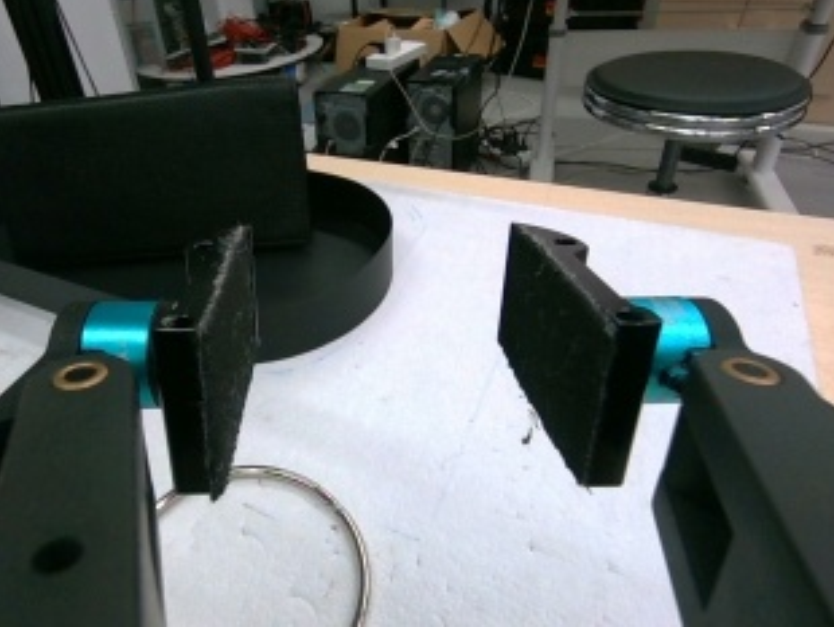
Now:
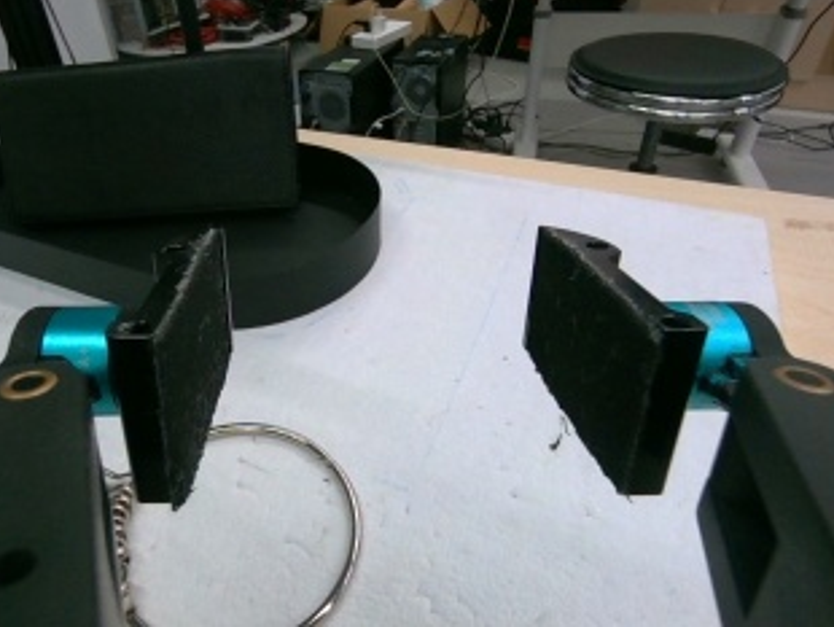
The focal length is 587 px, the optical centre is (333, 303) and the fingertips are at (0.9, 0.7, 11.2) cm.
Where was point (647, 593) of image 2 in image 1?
out of view
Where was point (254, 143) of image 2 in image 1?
[263, 174]
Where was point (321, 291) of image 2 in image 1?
[332, 324]
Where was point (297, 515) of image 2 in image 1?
[303, 565]
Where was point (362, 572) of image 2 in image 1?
out of view
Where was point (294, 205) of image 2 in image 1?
[306, 238]
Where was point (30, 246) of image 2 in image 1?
[41, 278]
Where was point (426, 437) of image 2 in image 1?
[439, 482]
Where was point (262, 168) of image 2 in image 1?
[272, 199]
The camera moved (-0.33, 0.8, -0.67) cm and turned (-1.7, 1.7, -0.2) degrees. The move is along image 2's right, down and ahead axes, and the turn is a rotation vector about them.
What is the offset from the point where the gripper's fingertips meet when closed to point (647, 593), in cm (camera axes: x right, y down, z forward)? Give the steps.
Same point in image 1: out of view, so can't triangulate
Depth by eye ≈ 17.5 cm
Right of the camera ≈ 9.5 cm
Down from the camera ≈ 8.8 cm
Offset = (right, down, depth) − fingertips = (9.5, 8.8, 17.5) − (0.9, 0.7, 11.2) = (8.6, 8.1, 6.3) cm
Is that point where the fingertips would close? no
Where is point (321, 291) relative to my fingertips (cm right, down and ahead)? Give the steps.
Same point in image 1: (332, 324)
Lens distortion: small
With the camera's turn undone = (332, 324) rotated by (1.7, -1.7, 0.2) degrees = (315, 307)
Disparity in y = 307 − 291 = 16 px
Pixels from centre = 307 − 303 = 4 px
Depth = (focal length × move down − pixels from centre × move ahead) ÷ disparity = (587 × 0.8 − 4 × (-0.67)) ÷ 16 = (469.6 − (-2.68)) ÷ 16 = 472.28 ÷ 16 = 29.5 cm
Right of the camera = (x − centre x) × depth ÷ focal length = (321 − 333) × 29.5 ÷ 587 = -0.6 cm
Down from the camera = (y − centre y) × depth ÷ focal length = (291 − 303) × 29.5 ÷ 587 = -0.6 cm
Offset = (right, down, depth) − fingertips = (-0.6, -0.6, 29.5) − (0.9, 0.7, 11.2) = (-1.5, -1.3, 18.3) cm
Is that point where the fingertips would close? no
